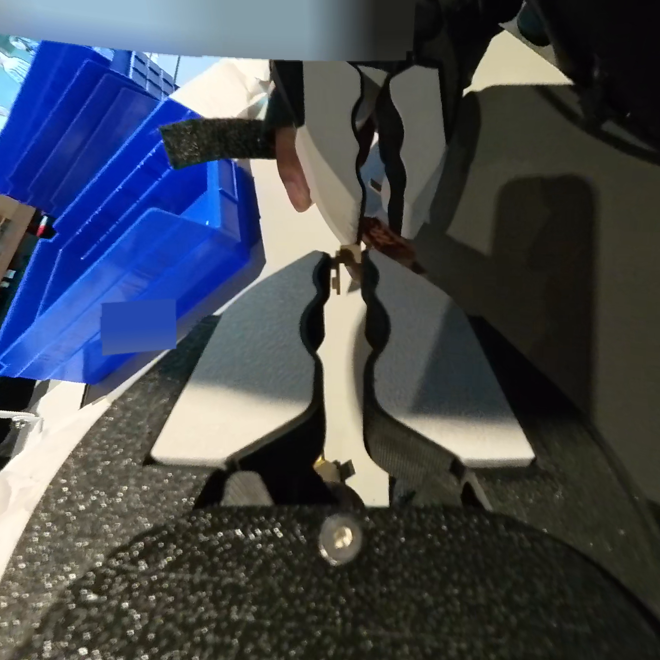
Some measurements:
Q1. Give me the depth of the point at 454,439.
A1. Somewhere near 2.7 inches.

Q2. how far the point at 634,186 from the point at 652,531
A2. 7.2 inches or so.

Q3. Which sits in front relative to the camera, the point at 346,315 or the point at 652,531?
A3. It's the point at 652,531.

Q4. How far away from the viewer does the point at 640,176 sit?
A4. Roughly 6.6 inches from the viewpoint.

Q5. camera to the point at 632,144 distance pls
A5. It's 6.9 inches away.

